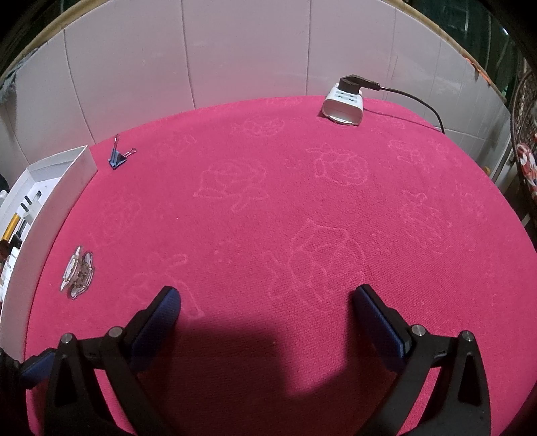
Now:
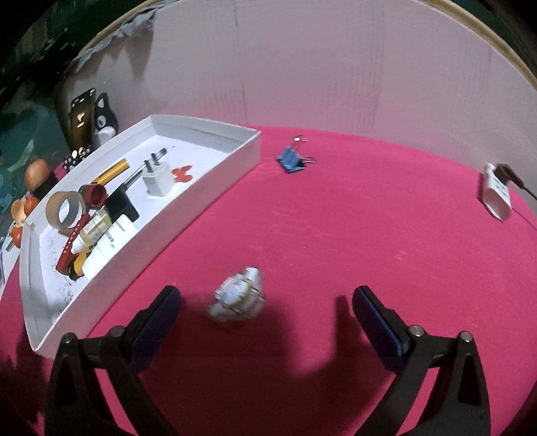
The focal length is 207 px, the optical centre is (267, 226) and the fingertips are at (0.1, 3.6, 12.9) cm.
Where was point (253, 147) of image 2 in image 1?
[86, 160]
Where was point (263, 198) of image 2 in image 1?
[96, 196]
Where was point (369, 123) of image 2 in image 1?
[190, 98]
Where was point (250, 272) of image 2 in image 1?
[77, 250]
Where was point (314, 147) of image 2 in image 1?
[137, 138]
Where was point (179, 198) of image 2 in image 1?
[38, 217]
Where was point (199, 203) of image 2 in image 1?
[55, 218]
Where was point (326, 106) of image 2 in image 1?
[146, 100]
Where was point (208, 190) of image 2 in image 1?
[58, 206]
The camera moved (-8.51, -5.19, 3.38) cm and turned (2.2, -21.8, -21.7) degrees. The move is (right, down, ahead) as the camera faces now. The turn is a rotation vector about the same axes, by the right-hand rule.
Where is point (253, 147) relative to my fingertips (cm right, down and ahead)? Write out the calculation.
In image 1: (86, 160)
Lens distortion: too large to triangulate
Depth by eye ~ 19.6 cm
Right of the camera ~ -1.3 cm
Down from the camera ~ -7.9 cm
Offset = (right, down, depth) - fingertips = (-1.3, -7.9, 19.6) - (0.1, 3.6, 12.9) = (-1.4, -11.5, 6.7) cm
Would the fingertips close on that exact spot? no
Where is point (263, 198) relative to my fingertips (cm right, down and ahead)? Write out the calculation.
In image 1: (96, 196)
Lens distortion: too large to triangulate
Depth by eye ~ 18.9 cm
Right of the camera = (x - centre x) * depth / focal length = (263 - 267) * 18.9 / 207 = -0.4 cm
Down from the camera = (y - centre y) * depth / focal length = (198 - 226) * 18.9 / 207 = -2.6 cm
Offset = (right, down, depth) - fingertips = (-0.4, -2.6, 18.9) - (0.1, 3.6, 12.9) = (-0.5, -6.2, 6.0) cm
Would the fingertips close on that exact spot? no
